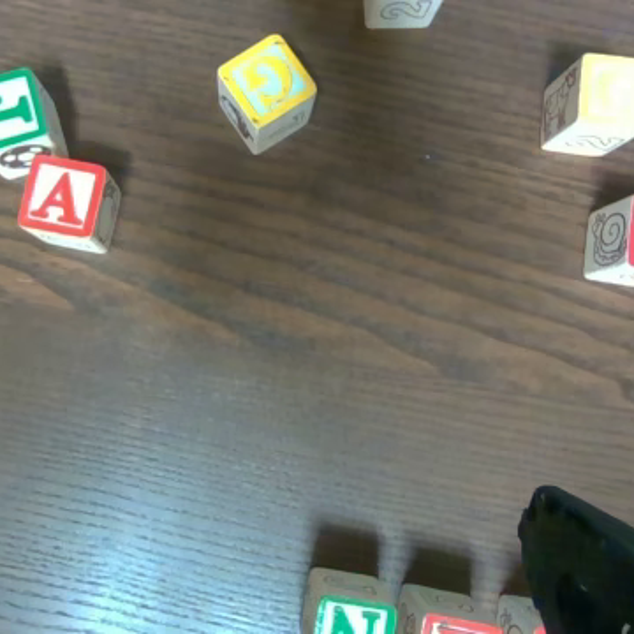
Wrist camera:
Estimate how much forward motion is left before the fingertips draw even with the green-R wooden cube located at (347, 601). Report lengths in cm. 7.3 centimeters
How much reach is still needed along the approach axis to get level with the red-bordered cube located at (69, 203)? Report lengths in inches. 5.9 inches
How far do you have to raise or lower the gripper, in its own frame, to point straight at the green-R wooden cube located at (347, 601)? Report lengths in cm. down: 11.6 centimeters
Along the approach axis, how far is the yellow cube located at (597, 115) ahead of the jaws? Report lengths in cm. 16.9 centimeters
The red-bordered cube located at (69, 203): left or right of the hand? left
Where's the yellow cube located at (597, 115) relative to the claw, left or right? right
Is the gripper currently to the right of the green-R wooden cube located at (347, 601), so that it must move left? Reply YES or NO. NO
